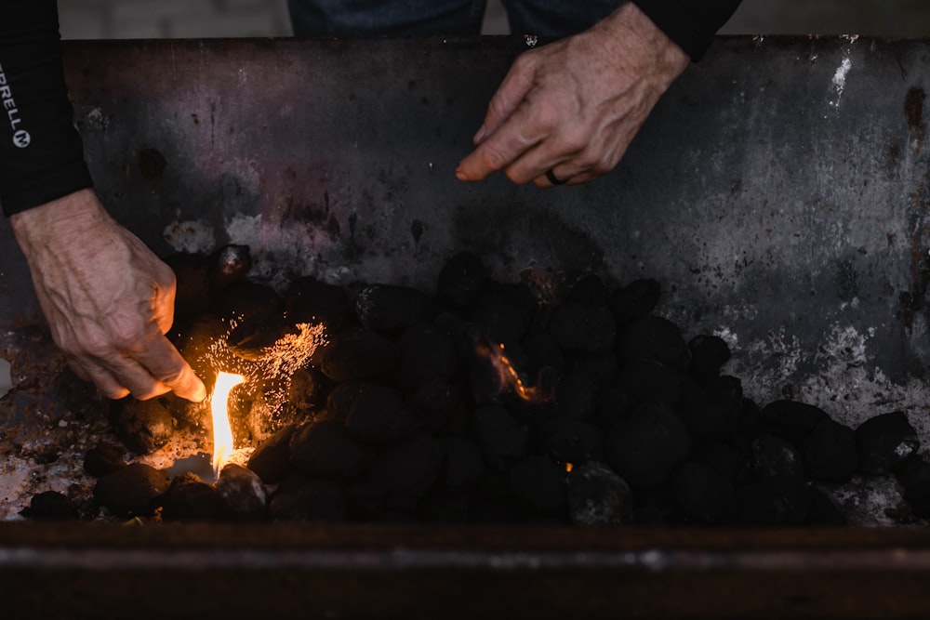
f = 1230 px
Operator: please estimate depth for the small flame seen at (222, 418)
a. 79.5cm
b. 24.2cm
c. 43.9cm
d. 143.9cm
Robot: a. 79.5cm
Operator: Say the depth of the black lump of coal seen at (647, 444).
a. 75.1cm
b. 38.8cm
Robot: a. 75.1cm
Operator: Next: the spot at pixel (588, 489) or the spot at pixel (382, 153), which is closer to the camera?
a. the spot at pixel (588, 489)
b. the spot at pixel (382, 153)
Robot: a. the spot at pixel (588, 489)
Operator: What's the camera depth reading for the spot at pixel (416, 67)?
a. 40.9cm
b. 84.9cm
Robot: b. 84.9cm
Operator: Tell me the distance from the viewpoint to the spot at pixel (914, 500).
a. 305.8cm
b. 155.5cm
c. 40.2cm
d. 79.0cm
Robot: d. 79.0cm
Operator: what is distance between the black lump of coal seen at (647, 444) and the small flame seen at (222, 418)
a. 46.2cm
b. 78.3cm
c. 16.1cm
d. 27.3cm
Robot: d. 27.3cm
